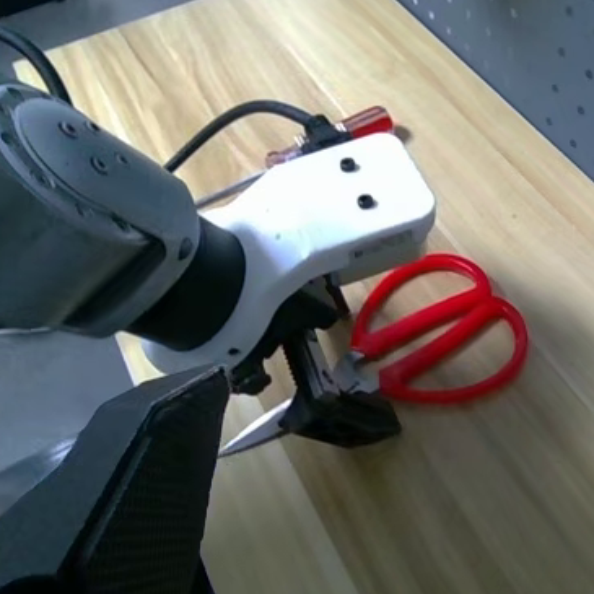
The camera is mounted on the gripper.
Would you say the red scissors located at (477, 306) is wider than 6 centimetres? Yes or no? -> yes
